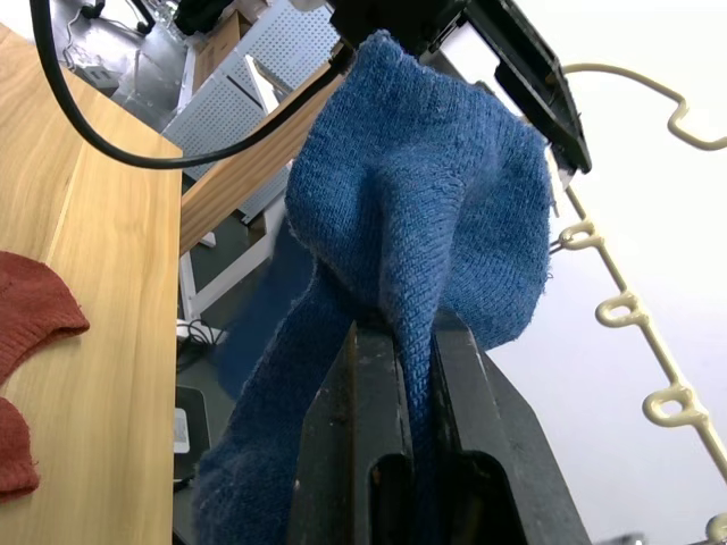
Let me know the depth of point (x=385, y=246). Use centimeters.

The camera is 9.0 cm from point (x=385, y=246).

From this vantage point, how far off is the fuzzy blue sock at pixel (x=420, y=216), in centimeters?

Looks like 9.0 cm.

From point (x=287, y=328), how far is the fuzzy blue sock at pixel (x=420, y=216), in centimeters?

It's about 4.6 cm.

